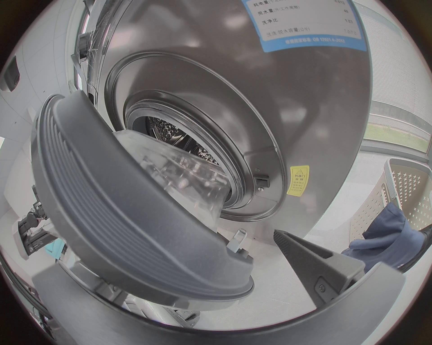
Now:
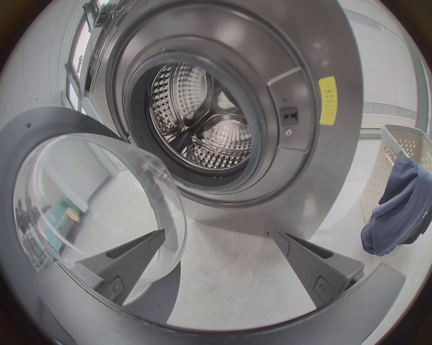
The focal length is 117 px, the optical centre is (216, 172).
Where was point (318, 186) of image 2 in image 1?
[290, 222]
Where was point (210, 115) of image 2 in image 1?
hidden
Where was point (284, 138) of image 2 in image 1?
[257, 191]
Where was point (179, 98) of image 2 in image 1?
hidden
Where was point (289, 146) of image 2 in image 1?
[262, 196]
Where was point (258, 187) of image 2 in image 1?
[242, 209]
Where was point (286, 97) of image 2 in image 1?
[260, 167]
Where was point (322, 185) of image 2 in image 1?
[293, 222]
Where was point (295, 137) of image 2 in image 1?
[267, 192]
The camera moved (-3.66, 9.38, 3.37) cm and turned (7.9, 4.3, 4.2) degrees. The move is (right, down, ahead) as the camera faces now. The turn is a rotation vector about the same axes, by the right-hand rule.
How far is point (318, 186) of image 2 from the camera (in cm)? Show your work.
Same point in image 1: (290, 222)
Lens distortion: too large to triangulate
Depth ≈ 16.3 cm
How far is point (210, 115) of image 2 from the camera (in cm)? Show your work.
Same point in image 1: hidden, so can't triangulate
Depth ≈ 44.9 cm
